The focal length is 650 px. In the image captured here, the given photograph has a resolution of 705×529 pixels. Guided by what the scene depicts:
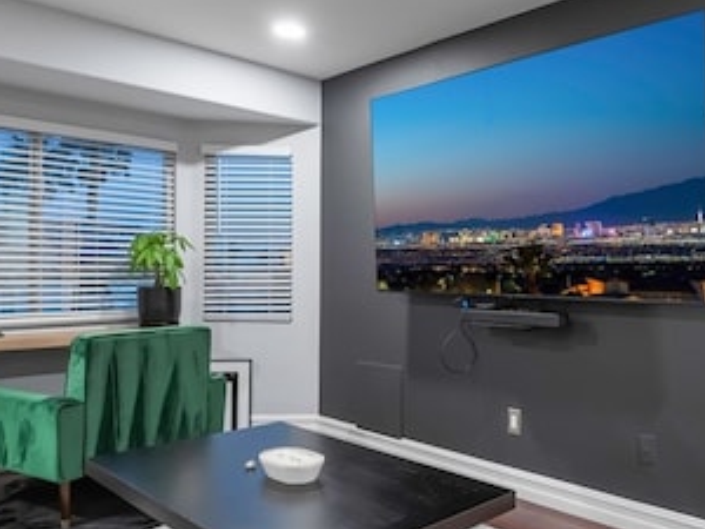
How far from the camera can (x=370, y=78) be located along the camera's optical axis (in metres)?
4.31

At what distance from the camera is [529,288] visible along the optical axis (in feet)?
9.99

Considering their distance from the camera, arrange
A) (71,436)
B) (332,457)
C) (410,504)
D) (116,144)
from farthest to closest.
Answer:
(116,144) → (71,436) → (332,457) → (410,504)

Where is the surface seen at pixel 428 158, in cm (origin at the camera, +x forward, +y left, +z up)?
(353, -44, 58)

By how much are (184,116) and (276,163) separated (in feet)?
2.16

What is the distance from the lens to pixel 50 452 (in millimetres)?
3179

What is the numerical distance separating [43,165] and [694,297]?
388cm

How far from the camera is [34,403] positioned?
10.7ft

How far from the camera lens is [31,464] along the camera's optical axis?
10.8 feet

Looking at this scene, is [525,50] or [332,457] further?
[525,50]

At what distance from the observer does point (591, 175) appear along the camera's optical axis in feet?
8.99

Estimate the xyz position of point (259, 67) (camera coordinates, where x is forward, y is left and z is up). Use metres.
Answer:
(4.45, 0.55, 1.28)

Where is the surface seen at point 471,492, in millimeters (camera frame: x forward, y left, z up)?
(1978, -379, -707)

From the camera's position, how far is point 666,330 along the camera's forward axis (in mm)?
2623

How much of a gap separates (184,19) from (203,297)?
76.7 inches

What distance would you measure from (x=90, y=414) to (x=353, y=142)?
224 cm

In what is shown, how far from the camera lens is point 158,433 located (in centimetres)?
350

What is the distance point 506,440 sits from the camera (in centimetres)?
335

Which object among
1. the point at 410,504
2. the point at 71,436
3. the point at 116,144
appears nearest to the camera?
the point at 410,504

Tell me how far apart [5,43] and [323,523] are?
292cm

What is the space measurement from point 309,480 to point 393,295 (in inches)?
80.2

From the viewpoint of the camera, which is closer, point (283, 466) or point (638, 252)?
point (283, 466)

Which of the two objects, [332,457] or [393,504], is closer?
[393,504]
